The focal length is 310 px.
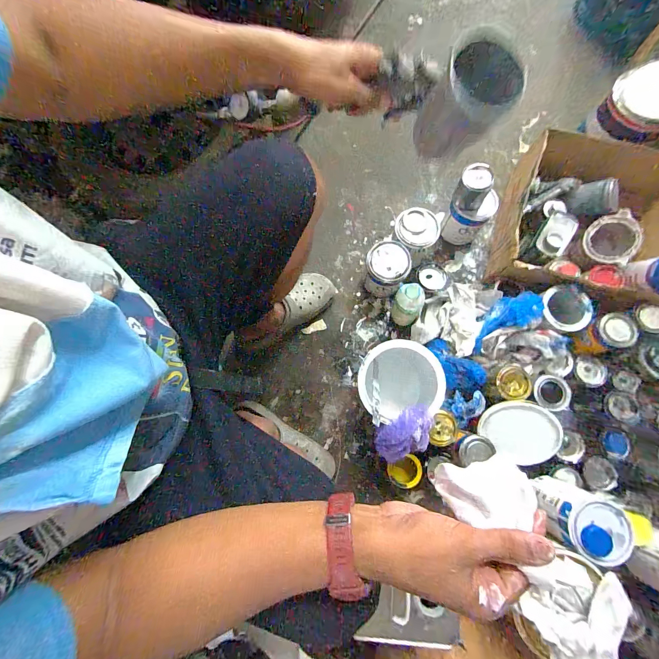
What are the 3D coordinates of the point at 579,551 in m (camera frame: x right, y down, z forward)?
(0.417, 0.369, 0.512)

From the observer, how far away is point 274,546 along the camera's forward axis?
0.267 meters

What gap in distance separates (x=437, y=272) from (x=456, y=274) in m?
0.134

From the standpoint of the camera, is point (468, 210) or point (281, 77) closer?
point (281, 77)

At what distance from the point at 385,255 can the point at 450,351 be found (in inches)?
11.54

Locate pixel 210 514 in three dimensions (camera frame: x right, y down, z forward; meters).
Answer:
(-0.118, 0.184, 0.305)

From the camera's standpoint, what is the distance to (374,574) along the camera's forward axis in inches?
9.76

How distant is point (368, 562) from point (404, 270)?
581 mm

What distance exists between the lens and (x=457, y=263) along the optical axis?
84.5 centimetres

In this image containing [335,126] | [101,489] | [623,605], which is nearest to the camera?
[101,489]

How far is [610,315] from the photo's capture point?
0.673 meters

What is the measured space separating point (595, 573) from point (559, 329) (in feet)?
1.438

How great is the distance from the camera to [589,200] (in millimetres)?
767

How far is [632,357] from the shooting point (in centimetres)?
67.5

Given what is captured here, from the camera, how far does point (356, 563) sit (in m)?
0.249

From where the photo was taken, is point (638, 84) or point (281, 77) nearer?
point (281, 77)

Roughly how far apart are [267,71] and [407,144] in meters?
0.752

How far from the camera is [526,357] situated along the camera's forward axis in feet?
2.244

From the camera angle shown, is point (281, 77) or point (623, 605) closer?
point (281, 77)

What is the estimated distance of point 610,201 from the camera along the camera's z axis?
0.745 metres

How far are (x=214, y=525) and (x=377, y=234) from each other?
2.562ft

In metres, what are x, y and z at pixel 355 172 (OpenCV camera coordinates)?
(0.083, -0.500, 0.976)

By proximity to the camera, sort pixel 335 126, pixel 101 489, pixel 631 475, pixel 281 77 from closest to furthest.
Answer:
1. pixel 101 489
2. pixel 281 77
3. pixel 631 475
4. pixel 335 126
